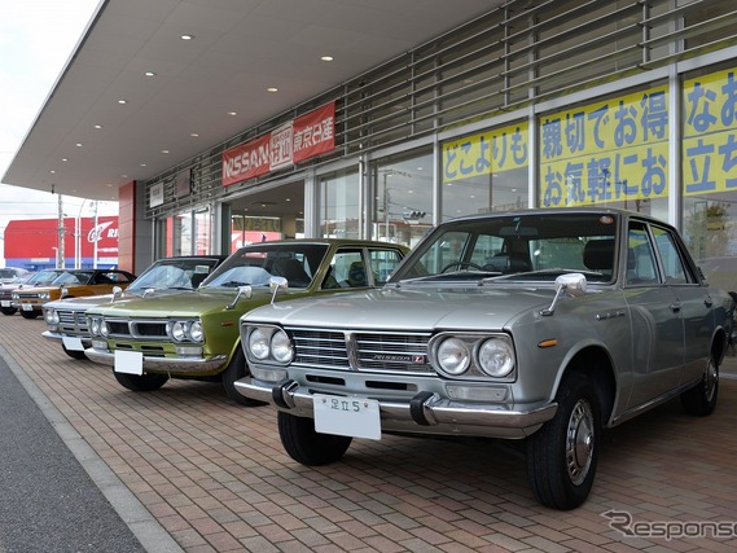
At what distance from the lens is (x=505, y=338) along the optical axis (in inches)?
124

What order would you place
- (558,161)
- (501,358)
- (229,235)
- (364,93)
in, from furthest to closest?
1. (229,235)
2. (364,93)
3. (558,161)
4. (501,358)

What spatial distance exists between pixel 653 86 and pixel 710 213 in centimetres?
176

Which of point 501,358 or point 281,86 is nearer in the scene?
point 501,358

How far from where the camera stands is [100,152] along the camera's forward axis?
22.4m

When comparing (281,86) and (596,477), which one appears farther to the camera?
(281,86)

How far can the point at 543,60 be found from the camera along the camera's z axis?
9.55 meters

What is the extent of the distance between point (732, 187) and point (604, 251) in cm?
438

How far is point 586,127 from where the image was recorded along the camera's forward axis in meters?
9.43

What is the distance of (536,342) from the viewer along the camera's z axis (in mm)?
3209

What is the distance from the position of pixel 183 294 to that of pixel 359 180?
24.8ft

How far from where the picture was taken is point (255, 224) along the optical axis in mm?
26310

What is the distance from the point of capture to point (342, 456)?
4.76 metres

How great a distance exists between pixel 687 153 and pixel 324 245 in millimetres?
4537

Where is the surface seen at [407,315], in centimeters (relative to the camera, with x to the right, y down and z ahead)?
(20, 20, 349)

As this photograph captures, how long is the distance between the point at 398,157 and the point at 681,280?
858 centimetres

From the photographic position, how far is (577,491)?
3.61 meters

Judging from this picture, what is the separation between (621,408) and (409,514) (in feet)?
4.53

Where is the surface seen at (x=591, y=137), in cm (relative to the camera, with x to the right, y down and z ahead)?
(300, -187, 935)

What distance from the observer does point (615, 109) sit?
9.05 m

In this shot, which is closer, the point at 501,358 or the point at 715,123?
the point at 501,358

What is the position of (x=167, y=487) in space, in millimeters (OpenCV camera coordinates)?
(-1207, 1269, 4117)

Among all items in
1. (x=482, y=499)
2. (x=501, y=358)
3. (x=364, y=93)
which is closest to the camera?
(x=501, y=358)
